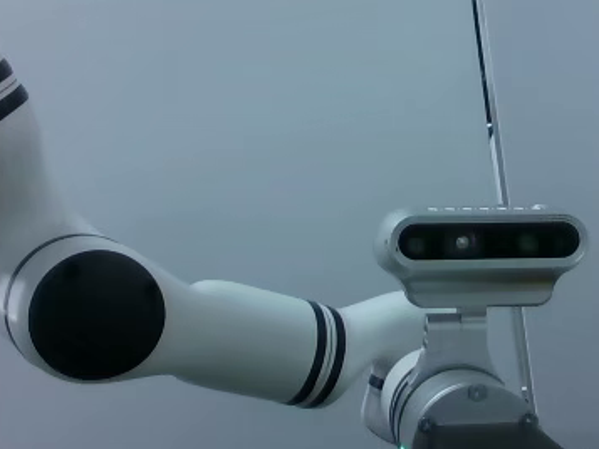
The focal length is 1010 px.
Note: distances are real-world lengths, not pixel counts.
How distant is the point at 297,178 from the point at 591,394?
239 mm

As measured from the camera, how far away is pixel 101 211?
0.687 meters

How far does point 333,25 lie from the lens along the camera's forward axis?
670 millimetres

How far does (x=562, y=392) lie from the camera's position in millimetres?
649

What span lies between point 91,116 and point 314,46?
154 millimetres

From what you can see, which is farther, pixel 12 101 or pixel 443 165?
pixel 443 165

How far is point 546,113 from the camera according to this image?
25.62 inches

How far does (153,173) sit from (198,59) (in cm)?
8.1

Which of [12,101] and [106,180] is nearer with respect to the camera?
[12,101]

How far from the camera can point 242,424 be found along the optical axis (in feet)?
2.203

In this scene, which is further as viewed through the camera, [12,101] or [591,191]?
[591,191]

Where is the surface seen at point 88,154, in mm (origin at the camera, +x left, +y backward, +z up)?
(138, -688, 46)

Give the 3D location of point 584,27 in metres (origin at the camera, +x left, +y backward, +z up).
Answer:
(-0.185, -0.650, 0.128)

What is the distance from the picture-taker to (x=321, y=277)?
668 mm

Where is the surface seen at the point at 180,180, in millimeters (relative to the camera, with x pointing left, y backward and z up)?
(78, -681, 29)

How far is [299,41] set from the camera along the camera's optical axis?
2.207 ft

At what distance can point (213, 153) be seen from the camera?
678mm

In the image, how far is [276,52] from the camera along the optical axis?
674 mm

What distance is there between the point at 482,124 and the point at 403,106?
53mm

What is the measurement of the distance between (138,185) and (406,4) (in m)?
0.213
